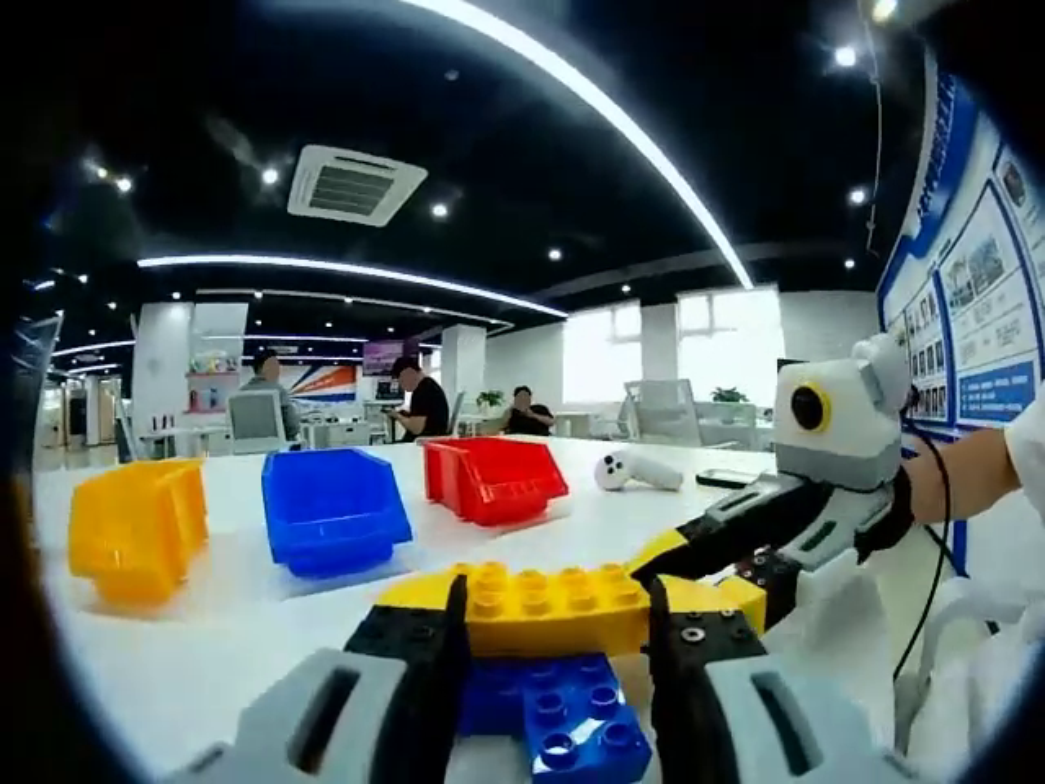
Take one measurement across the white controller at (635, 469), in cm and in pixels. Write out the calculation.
Actual size ≈ 12.0 cm
Opposite edges: (595, 469), (676, 471)
Apparent size = sqrt((676 - 595)^2 + (471 - 469)^2) = 81 px
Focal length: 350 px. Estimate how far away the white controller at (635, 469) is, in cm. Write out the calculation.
Distance from the camera = focal length * actual size / apparent size = 350 * 12.0 / 81 = 51.9 cm
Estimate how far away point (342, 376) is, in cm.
554.8
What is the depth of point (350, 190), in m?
1.738
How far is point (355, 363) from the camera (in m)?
5.700
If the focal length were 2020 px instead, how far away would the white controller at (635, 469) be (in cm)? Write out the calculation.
Distance from the camera = focal length * actual size / apparent size = 2020 * 12.0 / 81 = 299.3 cm
